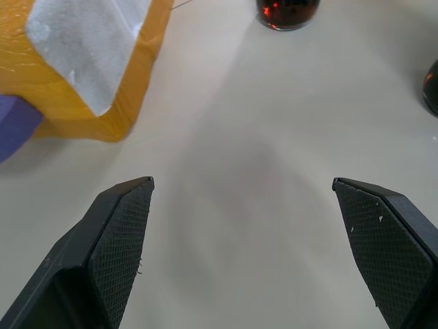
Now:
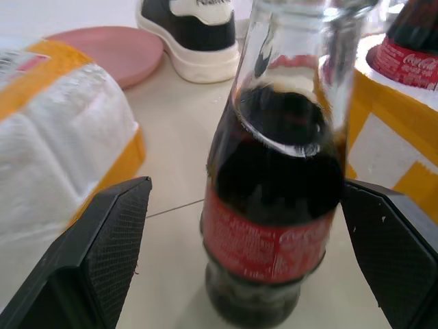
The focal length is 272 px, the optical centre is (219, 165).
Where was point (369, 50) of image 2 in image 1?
out of view
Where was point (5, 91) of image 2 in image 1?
out of view
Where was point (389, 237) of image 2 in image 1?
on the gripper
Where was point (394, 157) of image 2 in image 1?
out of view
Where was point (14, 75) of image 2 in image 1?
out of view
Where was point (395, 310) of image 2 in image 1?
on the gripper
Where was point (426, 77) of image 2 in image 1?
out of view
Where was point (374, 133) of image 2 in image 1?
out of view
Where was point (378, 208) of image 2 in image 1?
on the gripper
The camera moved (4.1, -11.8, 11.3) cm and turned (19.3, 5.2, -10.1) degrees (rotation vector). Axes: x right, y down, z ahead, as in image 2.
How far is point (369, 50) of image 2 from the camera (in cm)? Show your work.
Match in image 1: out of view, so can't triangulate
Depth by eye: about 17.5 cm
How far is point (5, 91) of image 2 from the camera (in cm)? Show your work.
Match in image 1: out of view, so can't triangulate
Depth by eye: about 14.3 cm
